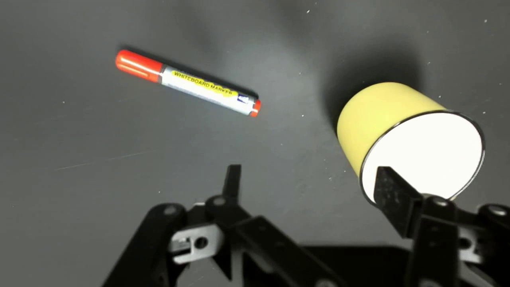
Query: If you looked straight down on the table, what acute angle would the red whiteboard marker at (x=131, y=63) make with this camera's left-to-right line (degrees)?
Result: 22
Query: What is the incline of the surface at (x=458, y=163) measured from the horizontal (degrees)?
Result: 2
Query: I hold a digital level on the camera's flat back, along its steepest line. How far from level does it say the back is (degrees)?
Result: 31
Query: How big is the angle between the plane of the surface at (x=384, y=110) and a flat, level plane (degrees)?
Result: 85
